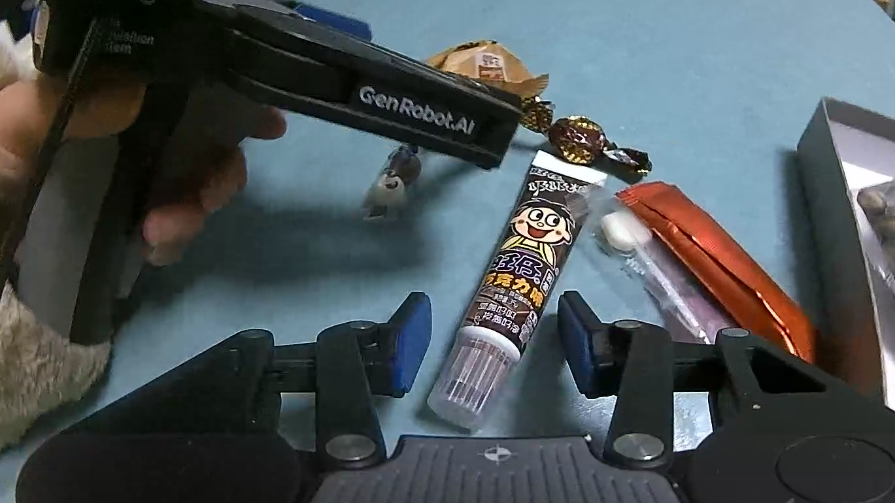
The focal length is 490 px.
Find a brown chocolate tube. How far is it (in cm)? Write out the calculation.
Location: (512, 281)
Edge pixels: (482, 278), (544, 307)
Size in pixels = √((544 − 482)² + (307 − 278)²) = 68 px
Real size ≈ 2.4 cm
Depth = focal length × real size / size in pixels = 490 × 2.4 / 68 = 17.3 cm
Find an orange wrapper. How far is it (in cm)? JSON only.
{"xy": [722, 261], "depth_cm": 17.1}
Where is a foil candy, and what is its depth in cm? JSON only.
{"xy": [578, 137], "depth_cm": 22.2}
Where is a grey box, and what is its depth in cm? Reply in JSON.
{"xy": [833, 222], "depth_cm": 17.6}
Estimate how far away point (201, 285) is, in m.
0.179
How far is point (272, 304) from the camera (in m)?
0.175
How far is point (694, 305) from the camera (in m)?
0.172
